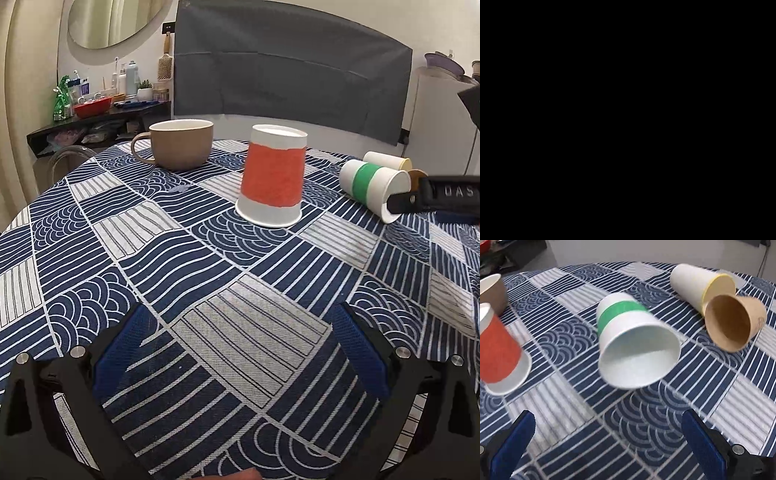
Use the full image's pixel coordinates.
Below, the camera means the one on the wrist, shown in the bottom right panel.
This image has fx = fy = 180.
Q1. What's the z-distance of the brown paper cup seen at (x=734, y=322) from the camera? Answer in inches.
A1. 8.3 in

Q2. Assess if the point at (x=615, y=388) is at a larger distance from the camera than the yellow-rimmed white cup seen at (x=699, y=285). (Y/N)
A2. N

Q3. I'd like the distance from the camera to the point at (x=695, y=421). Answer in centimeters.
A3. 9.9 cm

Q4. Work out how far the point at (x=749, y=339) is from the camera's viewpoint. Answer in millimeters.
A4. 173 mm

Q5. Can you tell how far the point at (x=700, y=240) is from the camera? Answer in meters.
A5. 0.721 m

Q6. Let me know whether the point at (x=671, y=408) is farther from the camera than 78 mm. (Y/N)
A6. Y

